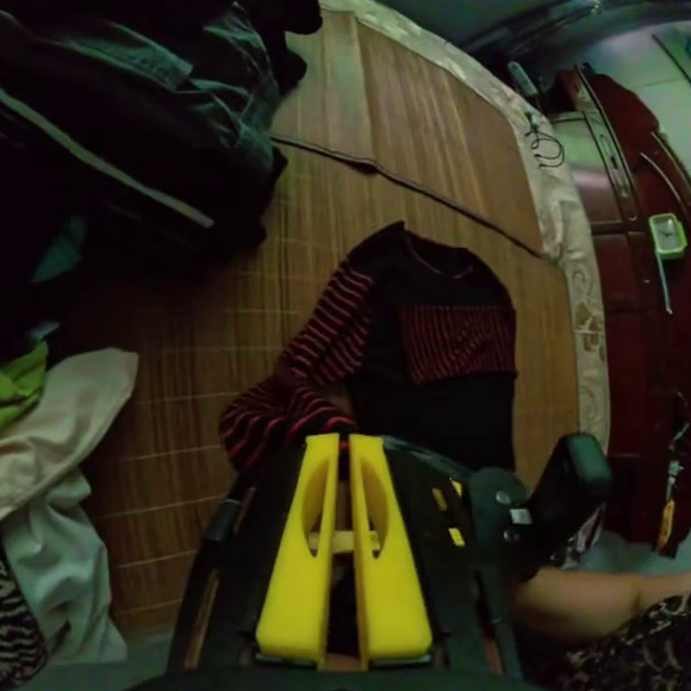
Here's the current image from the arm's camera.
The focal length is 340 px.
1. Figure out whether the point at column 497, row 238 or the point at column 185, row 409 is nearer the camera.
Looks like the point at column 185, row 409.
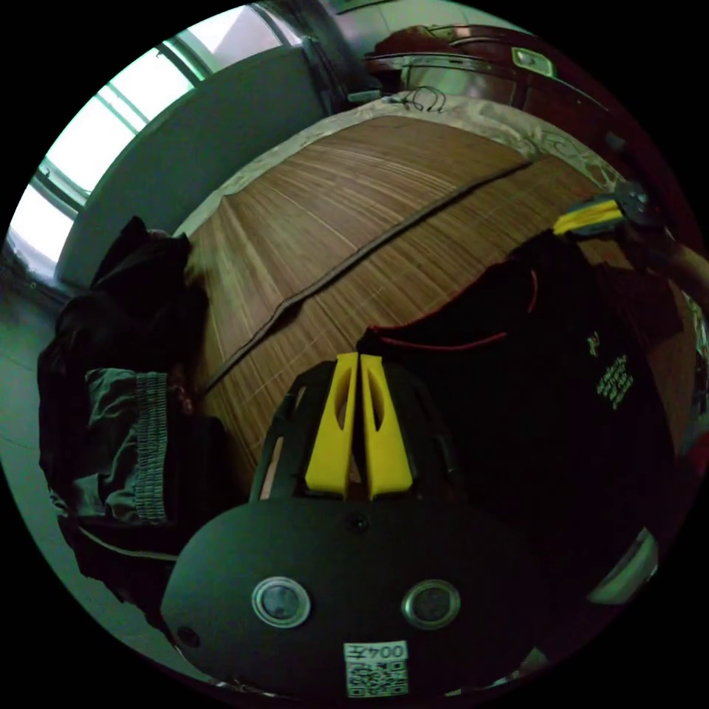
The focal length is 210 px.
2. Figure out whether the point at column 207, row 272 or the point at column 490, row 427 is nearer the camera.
Looks like the point at column 490, row 427.
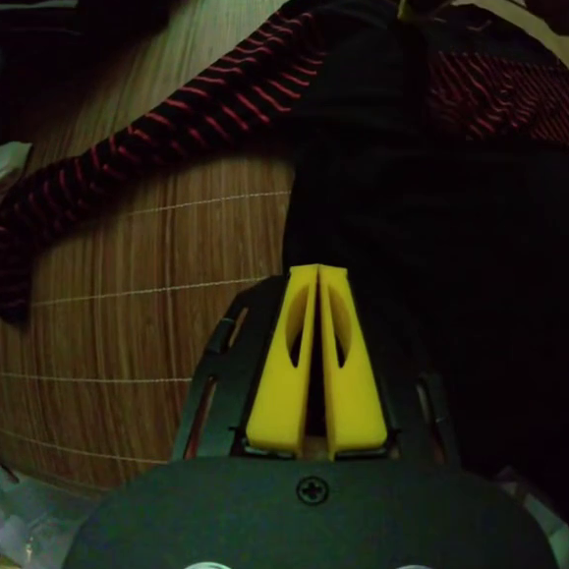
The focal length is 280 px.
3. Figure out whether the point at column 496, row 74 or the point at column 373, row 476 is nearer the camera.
Looks like the point at column 373, row 476.
